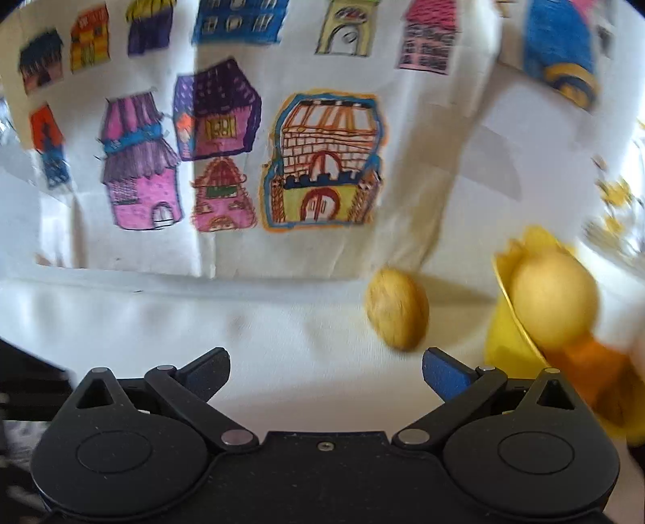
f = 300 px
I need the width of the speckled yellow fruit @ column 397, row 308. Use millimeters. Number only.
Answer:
57
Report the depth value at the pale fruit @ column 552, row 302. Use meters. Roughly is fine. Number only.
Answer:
0.13
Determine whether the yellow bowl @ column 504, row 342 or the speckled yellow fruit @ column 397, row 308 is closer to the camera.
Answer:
yellow bowl
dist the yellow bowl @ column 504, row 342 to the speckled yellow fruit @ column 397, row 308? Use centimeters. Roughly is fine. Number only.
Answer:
9
